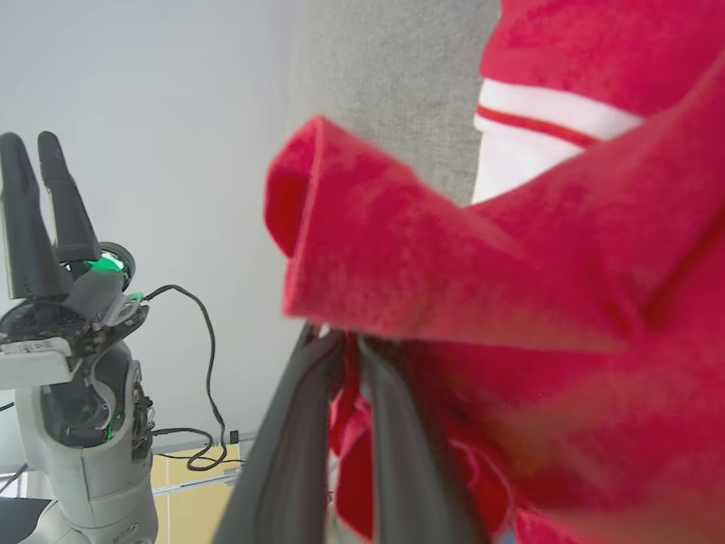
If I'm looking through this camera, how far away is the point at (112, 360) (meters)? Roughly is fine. Approximately 0.23 m.
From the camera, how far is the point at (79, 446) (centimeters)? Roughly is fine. Approximately 22 cm.
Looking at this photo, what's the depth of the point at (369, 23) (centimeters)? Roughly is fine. Approximately 21 cm.
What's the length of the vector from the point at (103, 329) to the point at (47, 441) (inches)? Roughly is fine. Approximately 3 in.
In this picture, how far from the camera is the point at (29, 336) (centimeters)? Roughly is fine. Approximately 18 cm.
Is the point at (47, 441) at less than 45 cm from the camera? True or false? True.
